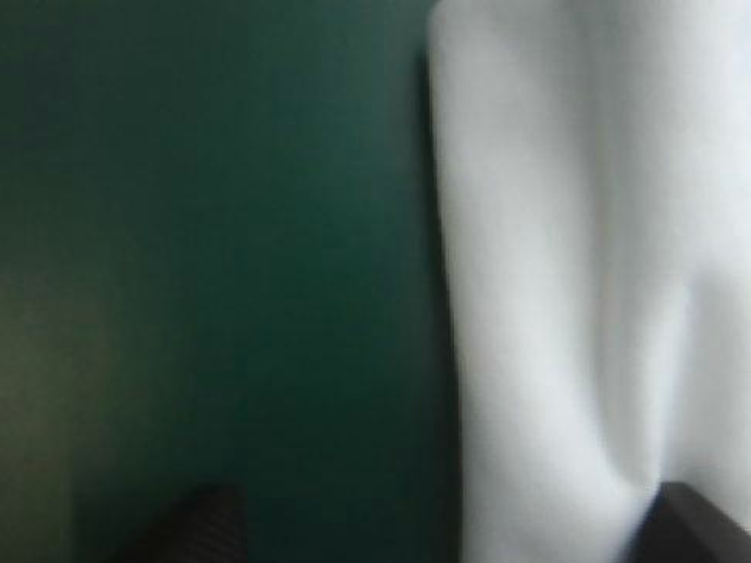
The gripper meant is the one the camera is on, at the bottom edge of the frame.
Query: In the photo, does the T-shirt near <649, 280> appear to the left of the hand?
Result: Nope
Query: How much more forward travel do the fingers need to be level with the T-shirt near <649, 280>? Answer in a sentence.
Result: Looking down the gripper's axis, the fingertips are behind the T-shirt near <649, 280> by 12 mm.
